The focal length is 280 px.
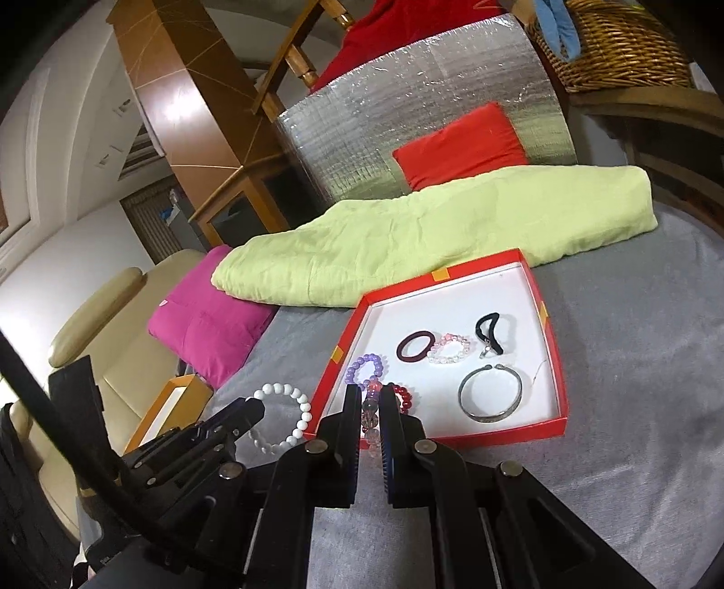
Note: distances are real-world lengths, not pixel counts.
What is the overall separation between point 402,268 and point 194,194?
105.6cm

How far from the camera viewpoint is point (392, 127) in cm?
78.2

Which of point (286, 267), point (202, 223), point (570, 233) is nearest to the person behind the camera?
point (570, 233)

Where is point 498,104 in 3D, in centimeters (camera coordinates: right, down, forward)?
(41.3, -67.4, 60.5)

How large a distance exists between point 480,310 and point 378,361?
5.68 inches

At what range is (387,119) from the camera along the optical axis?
767mm

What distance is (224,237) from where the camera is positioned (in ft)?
3.485

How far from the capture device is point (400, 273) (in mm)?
437

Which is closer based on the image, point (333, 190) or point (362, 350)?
point (362, 350)

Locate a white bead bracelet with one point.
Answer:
[283, 422]

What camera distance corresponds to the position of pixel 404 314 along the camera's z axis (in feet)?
1.346

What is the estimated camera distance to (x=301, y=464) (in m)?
0.068

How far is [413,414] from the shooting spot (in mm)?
262

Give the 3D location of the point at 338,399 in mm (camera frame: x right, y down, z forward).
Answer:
(-35, 99, 333)

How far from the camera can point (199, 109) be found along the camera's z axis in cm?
68.5

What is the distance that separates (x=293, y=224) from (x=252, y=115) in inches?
21.84

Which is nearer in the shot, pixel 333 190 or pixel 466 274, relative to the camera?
pixel 466 274

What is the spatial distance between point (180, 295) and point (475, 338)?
727mm
